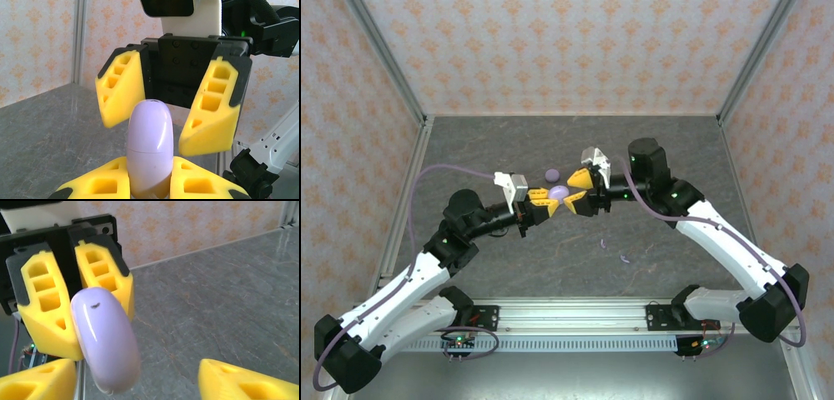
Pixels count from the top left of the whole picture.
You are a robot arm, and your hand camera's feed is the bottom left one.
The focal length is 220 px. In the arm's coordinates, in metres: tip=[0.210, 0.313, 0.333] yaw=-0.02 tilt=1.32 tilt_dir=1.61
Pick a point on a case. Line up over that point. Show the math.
Case: pixel (107, 339)
Going straight down, the gripper lands at: (138, 369)
Offset right in the image: about -0.010 m
Offset up in the image: about 0.006 m
Image right, in the arm's axes = (cos(yaw), sin(yaw)) = (cos(-0.02), sin(-0.02)) = (1.000, -0.020)
Image up, in the arm's axes = (-sin(yaw), cos(yaw)) = (0.020, 1.000)
Move = offset right * image right + offset up * image up = -0.010 * (1.000, -0.020) + 0.006 * (0.020, 1.000) = (-0.010, 0.006) m
Target = tip + move = (0.210, 0.313) + (-0.010, 0.006) = (0.200, 0.319) m
Distance to move = sqrt((-0.010)^2 + 0.006^2) = 0.012 m
Lined up before the move (within 0.02 m)? 0.012 < 0.02, so yes
